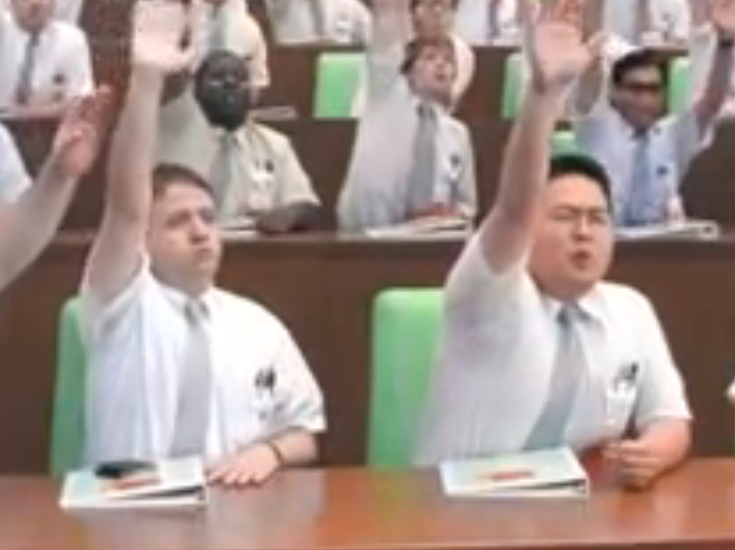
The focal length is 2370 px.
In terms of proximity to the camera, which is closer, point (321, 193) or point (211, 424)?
point (211, 424)

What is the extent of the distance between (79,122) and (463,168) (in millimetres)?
3031

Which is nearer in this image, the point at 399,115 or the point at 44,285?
the point at 44,285

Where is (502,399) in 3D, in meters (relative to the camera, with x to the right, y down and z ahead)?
(0.22, 0.20, 3.90)

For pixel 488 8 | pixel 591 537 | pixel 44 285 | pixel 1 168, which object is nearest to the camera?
pixel 591 537

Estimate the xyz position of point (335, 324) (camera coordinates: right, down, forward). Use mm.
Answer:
(-76, 118, 5656)

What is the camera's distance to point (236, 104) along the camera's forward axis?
260 inches

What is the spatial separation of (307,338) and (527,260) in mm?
1825

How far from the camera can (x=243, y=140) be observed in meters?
6.76

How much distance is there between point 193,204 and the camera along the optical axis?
415cm

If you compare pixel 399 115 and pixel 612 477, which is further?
pixel 399 115

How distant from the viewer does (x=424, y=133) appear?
6.76 meters

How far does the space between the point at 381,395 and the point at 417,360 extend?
9 cm

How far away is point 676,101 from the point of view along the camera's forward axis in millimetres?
8647

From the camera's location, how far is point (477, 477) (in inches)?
130

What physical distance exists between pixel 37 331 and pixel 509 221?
6.98 ft

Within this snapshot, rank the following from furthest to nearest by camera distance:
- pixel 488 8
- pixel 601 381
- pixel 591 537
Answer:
pixel 488 8 > pixel 601 381 > pixel 591 537

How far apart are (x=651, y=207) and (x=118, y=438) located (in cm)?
301

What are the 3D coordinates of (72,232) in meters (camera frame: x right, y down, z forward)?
(-0.79, -0.11, 6.40)

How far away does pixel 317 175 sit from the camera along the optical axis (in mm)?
7282

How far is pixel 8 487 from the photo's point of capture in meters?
3.37

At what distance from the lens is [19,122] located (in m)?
7.43

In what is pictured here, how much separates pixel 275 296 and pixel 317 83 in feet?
11.3
